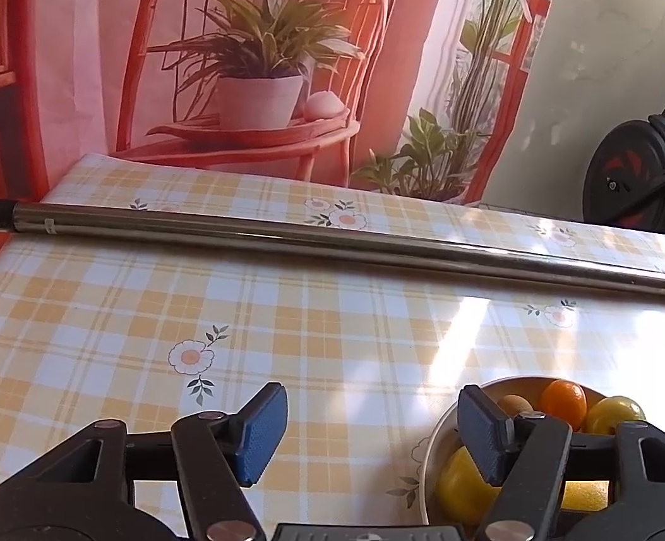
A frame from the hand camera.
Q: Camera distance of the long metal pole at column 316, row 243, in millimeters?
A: around 402 mm
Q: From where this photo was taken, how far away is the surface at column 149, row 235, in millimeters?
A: around 389 mm
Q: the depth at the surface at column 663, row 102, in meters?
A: around 1.337 m
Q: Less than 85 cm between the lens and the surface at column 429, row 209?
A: yes
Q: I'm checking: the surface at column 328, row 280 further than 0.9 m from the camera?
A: no
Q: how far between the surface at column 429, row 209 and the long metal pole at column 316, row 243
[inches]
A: around 7.4 in
